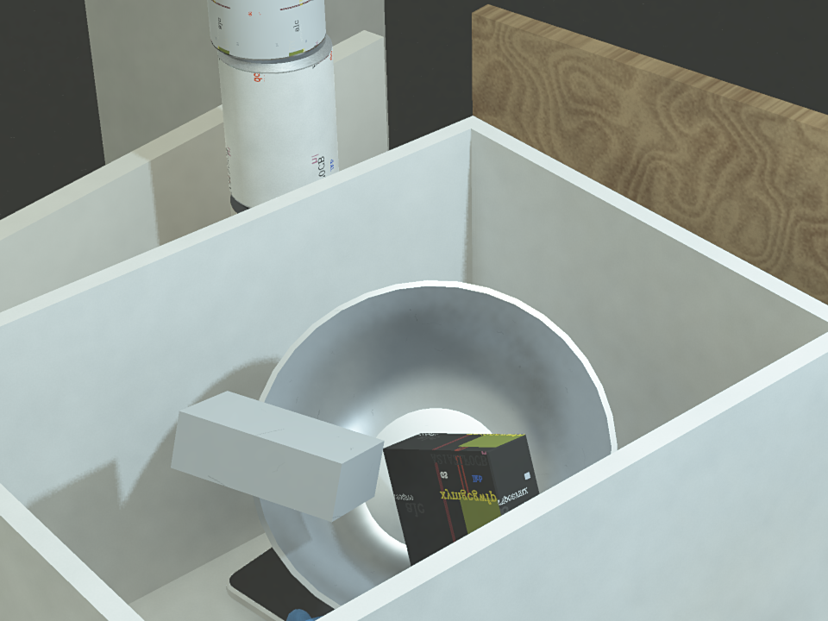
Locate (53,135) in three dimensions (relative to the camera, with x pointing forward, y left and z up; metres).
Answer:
(3.183, 0.589, 0.286)

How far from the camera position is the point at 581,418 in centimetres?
102.3

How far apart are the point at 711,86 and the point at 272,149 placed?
13.15 inches

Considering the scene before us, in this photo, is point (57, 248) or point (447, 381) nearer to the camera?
point (447, 381)

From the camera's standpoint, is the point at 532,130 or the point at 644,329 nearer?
the point at 644,329

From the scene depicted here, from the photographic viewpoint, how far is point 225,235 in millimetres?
1056

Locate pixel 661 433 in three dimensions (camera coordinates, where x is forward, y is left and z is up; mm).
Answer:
(896, -114, -57)

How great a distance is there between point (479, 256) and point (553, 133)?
1.076 feet

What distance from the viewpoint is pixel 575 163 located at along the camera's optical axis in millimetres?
1491

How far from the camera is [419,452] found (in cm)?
97.7

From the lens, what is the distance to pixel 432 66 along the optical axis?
3.36 metres

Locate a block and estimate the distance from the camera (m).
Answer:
(277, 454), 0.942 m

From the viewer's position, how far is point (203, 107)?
2.24m

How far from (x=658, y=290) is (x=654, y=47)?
2397 mm

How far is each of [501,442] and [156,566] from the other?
0.28m

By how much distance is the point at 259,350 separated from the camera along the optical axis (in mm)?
1110

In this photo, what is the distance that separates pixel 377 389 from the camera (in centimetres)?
105.8

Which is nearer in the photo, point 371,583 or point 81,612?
point 81,612
